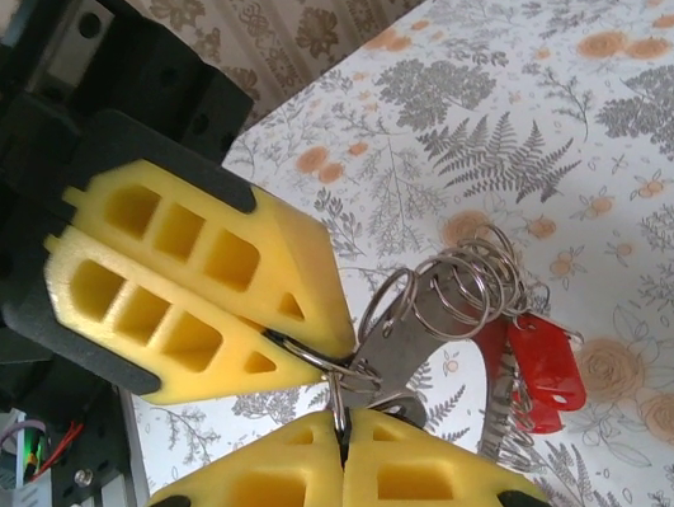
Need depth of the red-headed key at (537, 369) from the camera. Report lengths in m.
It's roughly 0.152 m from the lens.

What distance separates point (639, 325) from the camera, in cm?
Point (639, 325) sits about 30.1 cm away.

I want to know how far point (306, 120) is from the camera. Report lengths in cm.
I'd say 60.5 cm.

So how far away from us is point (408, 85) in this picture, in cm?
55.8 cm, roughly.

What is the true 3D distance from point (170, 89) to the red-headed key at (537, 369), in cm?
Around 13.7 cm.

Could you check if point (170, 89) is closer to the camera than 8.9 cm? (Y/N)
N

